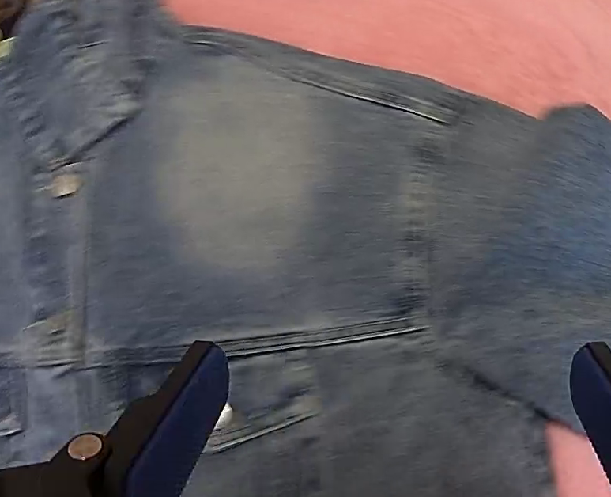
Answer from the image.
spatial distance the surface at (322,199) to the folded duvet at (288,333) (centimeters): Not in view.
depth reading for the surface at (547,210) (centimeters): 25.4
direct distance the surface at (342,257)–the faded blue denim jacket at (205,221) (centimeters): 8.6
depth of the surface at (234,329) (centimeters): 27.4
